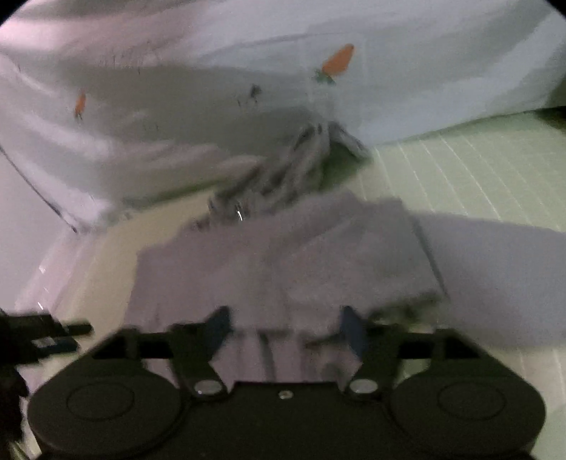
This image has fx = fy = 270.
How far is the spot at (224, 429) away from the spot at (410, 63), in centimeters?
39
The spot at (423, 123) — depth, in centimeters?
34
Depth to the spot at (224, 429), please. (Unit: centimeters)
4
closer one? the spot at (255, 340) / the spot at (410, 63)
spot at (255, 340)
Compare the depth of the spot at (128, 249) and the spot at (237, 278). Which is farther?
spot at (128, 249)
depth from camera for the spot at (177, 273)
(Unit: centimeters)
33
